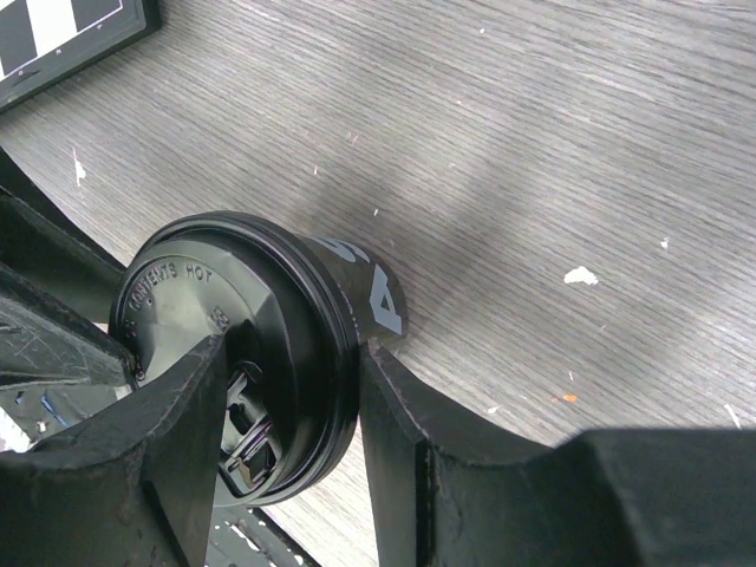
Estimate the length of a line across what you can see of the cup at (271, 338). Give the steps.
Actual size ≈ 7.9 cm
Endpoints: (190, 218), (345, 449)
Size in pixels = √((345 − 190)² + (449 − 218)²) = 278 px
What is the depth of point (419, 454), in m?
0.070
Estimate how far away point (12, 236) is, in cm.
16.9
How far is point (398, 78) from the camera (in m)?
0.206
